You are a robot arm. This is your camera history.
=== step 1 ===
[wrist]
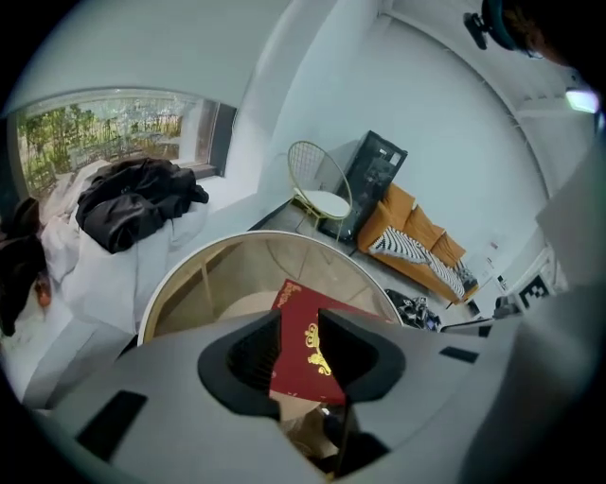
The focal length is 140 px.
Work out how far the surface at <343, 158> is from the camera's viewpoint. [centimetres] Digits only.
135
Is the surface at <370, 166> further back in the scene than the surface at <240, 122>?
Yes.
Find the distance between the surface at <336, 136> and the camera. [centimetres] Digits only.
125
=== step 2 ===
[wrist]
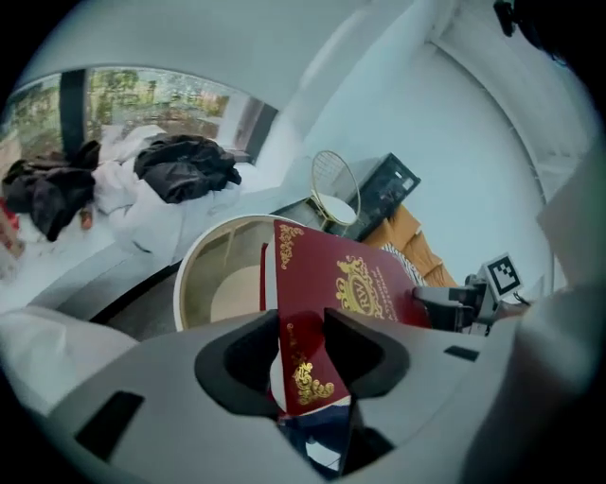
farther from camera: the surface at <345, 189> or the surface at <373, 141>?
surface at <345, 189>
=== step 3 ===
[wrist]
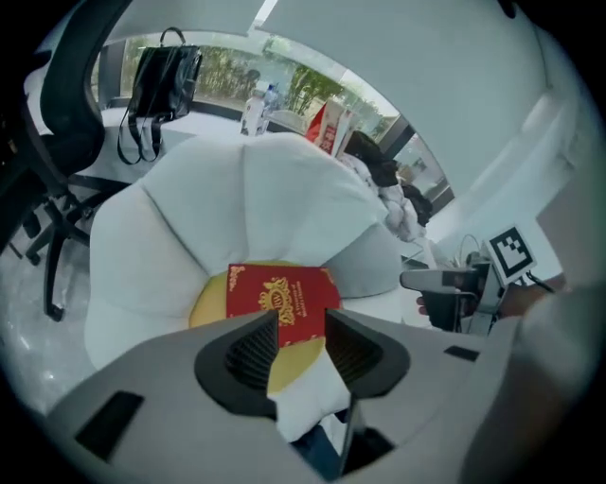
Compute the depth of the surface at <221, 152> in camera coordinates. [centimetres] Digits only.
27
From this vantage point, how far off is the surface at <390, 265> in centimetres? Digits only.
45
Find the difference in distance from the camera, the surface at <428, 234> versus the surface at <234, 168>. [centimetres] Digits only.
81
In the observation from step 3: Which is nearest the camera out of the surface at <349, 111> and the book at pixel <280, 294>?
book at pixel <280, 294>
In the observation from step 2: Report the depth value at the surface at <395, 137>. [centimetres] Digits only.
114
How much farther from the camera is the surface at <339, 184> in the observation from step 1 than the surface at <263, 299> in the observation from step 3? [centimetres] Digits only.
95
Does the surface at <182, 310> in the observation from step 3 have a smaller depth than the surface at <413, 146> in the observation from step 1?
Yes.
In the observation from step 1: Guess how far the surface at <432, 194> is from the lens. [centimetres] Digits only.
122
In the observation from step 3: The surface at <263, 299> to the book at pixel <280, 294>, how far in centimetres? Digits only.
4
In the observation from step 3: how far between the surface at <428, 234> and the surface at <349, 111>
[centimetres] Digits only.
130
